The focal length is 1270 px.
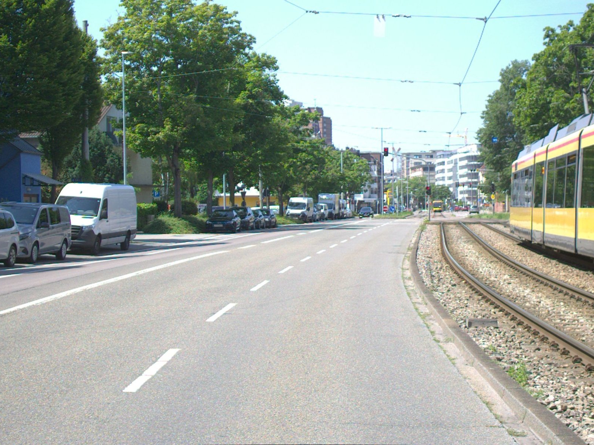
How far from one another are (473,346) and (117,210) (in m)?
36.2

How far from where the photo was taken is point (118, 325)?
15790 mm

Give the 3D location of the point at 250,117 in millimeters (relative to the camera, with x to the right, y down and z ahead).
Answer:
(-2914, -6515, 79402)

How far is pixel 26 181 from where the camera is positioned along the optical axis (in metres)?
56.2

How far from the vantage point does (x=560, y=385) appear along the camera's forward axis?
1073 cm

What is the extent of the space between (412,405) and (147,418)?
2077 millimetres

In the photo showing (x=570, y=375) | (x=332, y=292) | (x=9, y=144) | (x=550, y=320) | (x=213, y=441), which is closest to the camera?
(x=213, y=441)

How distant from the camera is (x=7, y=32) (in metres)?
49.1

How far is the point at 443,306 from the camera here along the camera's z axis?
1792 cm

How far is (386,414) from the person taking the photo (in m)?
9.21

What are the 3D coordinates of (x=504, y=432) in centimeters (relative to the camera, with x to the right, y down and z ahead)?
(140, 141, 856)

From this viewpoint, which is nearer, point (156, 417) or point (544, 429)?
point (544, 429)

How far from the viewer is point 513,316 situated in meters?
17.4

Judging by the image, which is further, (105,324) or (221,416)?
(105,324)

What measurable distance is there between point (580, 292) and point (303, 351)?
10179 millimetres

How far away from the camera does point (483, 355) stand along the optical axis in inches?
486

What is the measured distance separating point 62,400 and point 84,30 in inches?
1774

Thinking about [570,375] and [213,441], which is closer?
[213,441]

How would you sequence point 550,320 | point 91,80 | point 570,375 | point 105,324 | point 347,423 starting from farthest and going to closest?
point 91,80 → point 550,320 → point 105,324 → point 570,375 → point 347,423

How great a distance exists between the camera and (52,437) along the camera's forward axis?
8272 millimetres

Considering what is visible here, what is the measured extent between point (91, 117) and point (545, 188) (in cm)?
3009

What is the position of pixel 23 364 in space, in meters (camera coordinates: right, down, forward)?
(-2.55, 1.32, 11.90)

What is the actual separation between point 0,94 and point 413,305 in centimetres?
3341
